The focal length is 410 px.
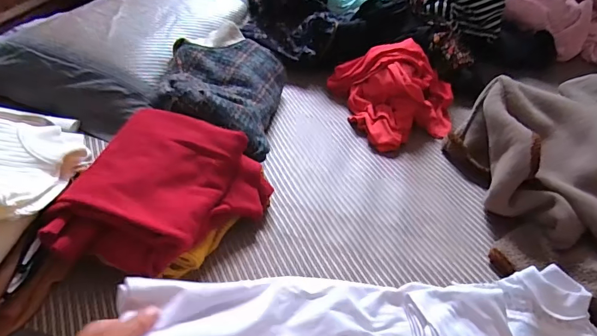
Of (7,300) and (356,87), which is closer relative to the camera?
(7,300)

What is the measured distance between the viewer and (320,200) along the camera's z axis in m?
0.690

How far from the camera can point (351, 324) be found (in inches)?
20.08

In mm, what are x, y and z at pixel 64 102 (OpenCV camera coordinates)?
(-429, -120, 757)

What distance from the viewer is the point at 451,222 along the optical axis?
2.208ft

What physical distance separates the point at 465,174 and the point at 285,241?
36.9cm

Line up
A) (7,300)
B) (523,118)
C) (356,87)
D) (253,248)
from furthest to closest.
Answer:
(356,87) → (523,118) → (253,248) → (7,300)

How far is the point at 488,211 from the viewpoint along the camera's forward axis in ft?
2.170

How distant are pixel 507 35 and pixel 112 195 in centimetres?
96.1

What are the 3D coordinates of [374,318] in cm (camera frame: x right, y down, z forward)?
(9.6, 19.0, 52.1)

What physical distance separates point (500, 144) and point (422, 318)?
0.318 m

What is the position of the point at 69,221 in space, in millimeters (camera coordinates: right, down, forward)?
(-281, 65, 505)

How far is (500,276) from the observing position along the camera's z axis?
0.576 m

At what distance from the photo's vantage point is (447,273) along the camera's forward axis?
0.593 m

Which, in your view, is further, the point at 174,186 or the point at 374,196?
the point at 374,196

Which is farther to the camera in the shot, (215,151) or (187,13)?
(187,13)

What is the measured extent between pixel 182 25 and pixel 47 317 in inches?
24.88

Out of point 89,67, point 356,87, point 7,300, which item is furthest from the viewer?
point 356,87

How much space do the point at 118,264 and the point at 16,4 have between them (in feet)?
4.691

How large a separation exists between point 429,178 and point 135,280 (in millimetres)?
528

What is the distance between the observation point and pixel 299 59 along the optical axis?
94.4cm

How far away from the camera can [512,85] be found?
28.28 inches

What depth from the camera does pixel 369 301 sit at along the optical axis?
0.533 m
